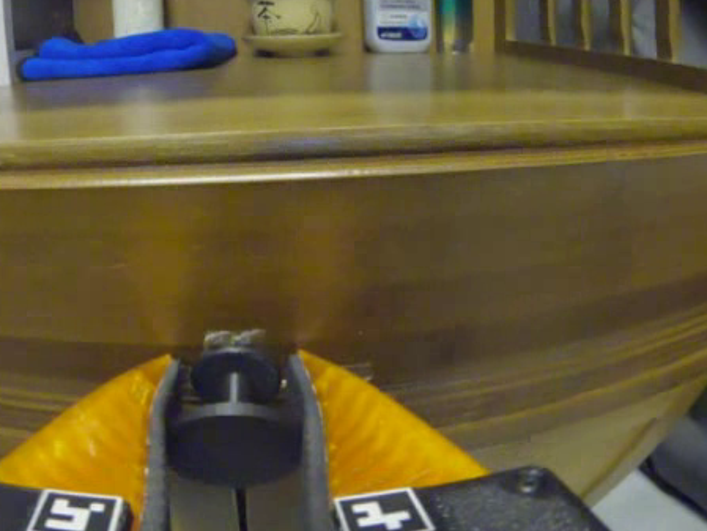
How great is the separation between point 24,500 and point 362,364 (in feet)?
0.363

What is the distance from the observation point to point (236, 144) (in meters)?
0.122

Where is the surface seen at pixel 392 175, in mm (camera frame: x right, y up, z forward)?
(10, 25, 126)

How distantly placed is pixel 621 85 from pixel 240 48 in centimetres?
32.6

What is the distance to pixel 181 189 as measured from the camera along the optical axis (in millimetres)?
117

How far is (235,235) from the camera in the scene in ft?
0.415

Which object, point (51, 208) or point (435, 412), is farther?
point (435, 412)

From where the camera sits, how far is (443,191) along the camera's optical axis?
5.18 inches

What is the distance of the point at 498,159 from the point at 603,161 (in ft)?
0.122

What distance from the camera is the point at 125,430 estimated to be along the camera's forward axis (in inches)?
3.98

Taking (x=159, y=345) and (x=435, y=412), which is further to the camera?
(x=435, y=412)

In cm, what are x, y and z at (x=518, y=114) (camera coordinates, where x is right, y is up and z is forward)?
(5.4, 5.1, 14.8)

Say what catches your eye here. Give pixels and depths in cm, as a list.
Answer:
- drawer (244,278): 13.4 cm
- desk (244,128): 12.7 cm
- small lidded pot (292,10): 33.7 cm
- blue cloth (129,54): 28.1 cm

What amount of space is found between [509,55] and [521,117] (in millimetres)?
312

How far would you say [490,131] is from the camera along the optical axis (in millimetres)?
135

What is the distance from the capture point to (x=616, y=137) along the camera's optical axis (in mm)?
144

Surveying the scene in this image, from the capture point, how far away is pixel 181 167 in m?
0.121

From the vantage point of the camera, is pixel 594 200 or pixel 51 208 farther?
pixel 594 200
